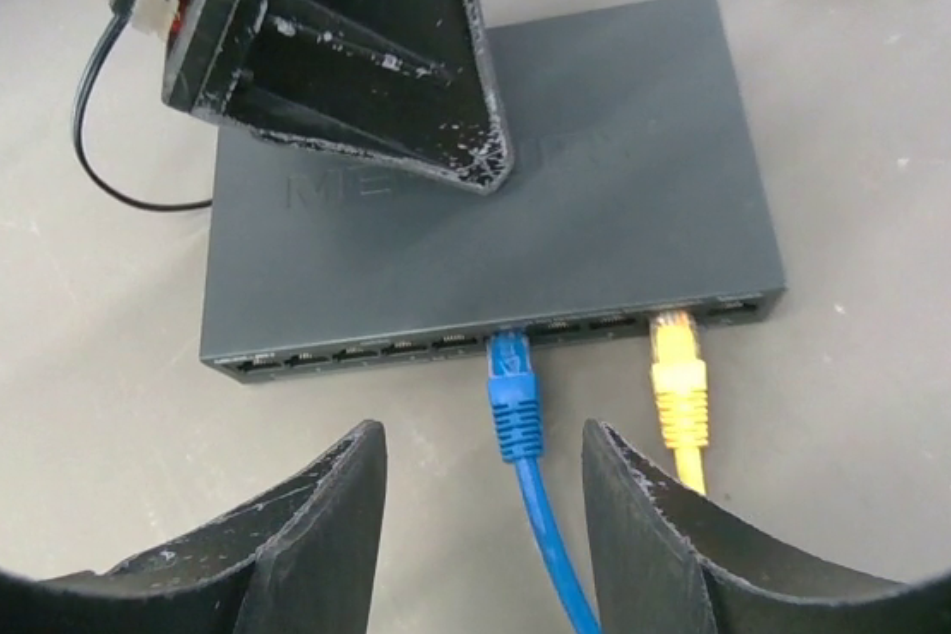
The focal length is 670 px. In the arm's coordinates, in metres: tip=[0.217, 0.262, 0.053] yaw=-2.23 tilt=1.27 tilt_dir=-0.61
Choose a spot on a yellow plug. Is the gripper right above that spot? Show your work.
Yellow plug: pixel (679, 372)
Going straight down, the gripper lands at: (503, 466)
Offset right in the picture ≈ 0.047 m
Offset up in the picture ≈ 0.021 m
Picture right, in the arm's axes = (cos(yaw), sin(yaw)) = (cos(-2.23), sin(-2.23)) = (-0.612, -0.790)
Picture up, in the arm's axes = (-sin(yaw), cos(yaw)) = (0.790, -0.612)
Move = offset right · picture right + offset up · picture up = 0.047 · (-0.612, -0.790) + 0.021 · (0.790, -0.612) = (-0.012, -0.050) m
New position = tip + move = (0.217, 0.262) + (-0.012, -0.050) = (0.205, 0.212) m
Distance to move = √((-0.012)² + (-0.050)²) = 0.051 m
Lined up (within 0.02 m)? 0.051 ≥ 0.02, so no
